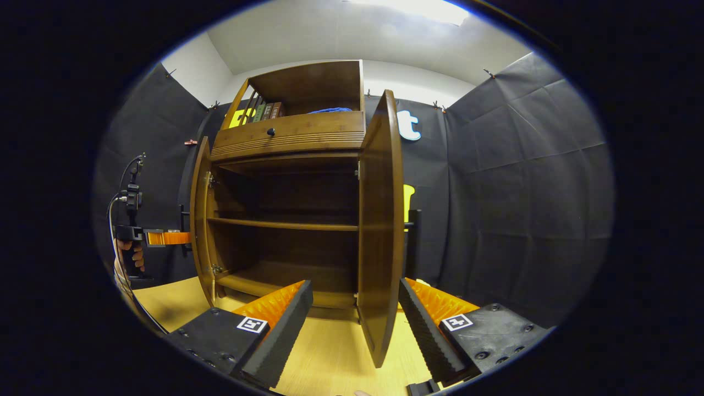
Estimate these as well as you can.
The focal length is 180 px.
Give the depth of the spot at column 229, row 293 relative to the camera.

The spot at column 229, row 293 lies at roughly 51.7 cm from the camera.

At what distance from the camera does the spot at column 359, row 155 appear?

The distance from the camera to the spot at column 359, row 155 is 46.2 cm.

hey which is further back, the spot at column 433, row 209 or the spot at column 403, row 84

Comparing the spot at column 403, row 84 and the spot at column 433, row 209, the more distant object is the spot at column 403, row 84.

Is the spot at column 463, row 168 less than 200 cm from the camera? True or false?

True

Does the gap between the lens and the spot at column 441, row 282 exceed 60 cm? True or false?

True

